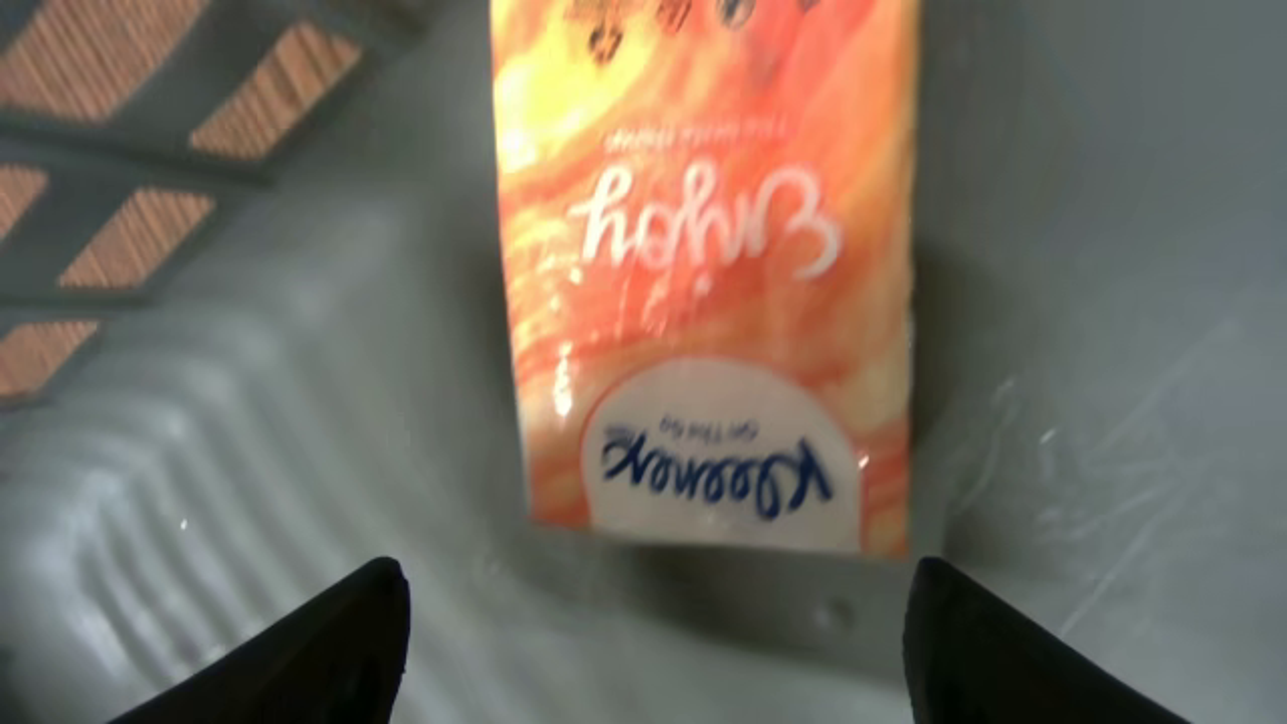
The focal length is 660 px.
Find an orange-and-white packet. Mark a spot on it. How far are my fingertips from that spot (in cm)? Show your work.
Where the fingertips would meet: at (639, 595), depth: about 9.5 cm
Orange-and-white packet: at (708, 117), depth: about 8.0 cm
Forward = object depth - fingertip depth = 8.0 - 9.5 = -1.5 cm
Right of the fingertips: about 0.9 cm
Down from the fingertips: about -6.4 cm
Straight-line distance = sqrt(forward^2 + right^2 + down^2) = sqrt((-1.5)^2 + 0.9^2 + (-6.4)^2) = 6.6 cm
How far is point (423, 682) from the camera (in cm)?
13.7
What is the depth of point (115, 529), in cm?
15.2
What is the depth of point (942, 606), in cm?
7.9
